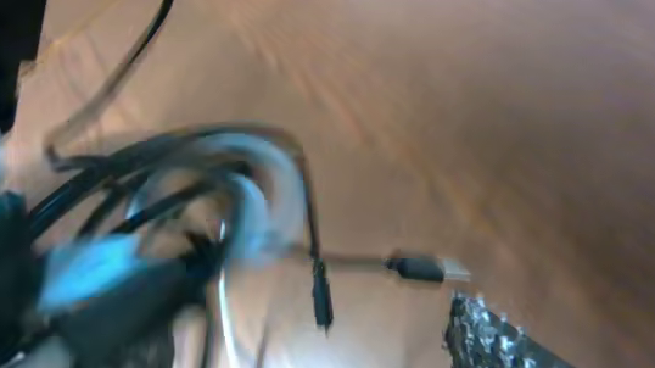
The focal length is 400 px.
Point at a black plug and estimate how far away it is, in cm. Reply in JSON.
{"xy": [320, 291], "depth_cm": 30.5}
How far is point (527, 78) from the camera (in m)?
0.320
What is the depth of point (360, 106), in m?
0.380
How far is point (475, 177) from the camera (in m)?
0.298
